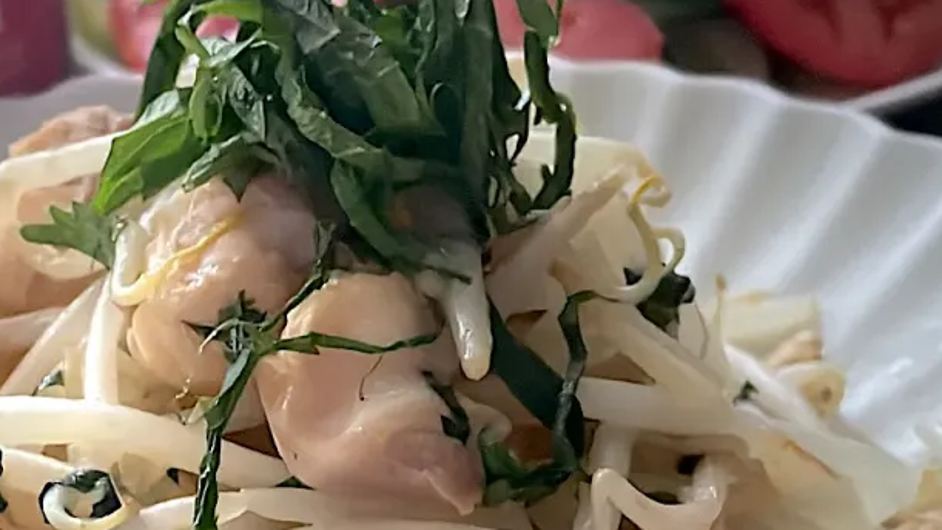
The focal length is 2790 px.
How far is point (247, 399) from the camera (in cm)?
32.6
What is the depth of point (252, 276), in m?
0.320
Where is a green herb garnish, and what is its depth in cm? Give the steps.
Location: (349, 83)
Opposite edges: (25, 233), (546, 63)
Span in pixels = sqrt((546 - 25)^2 + (233 - 63)^2) = 548 px
True span ≈ 6.3 cm
Distance = focal length * true span / span in pixels = 2790 * 6.3 / 548 = 32.1 cm
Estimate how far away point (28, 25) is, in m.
0.444
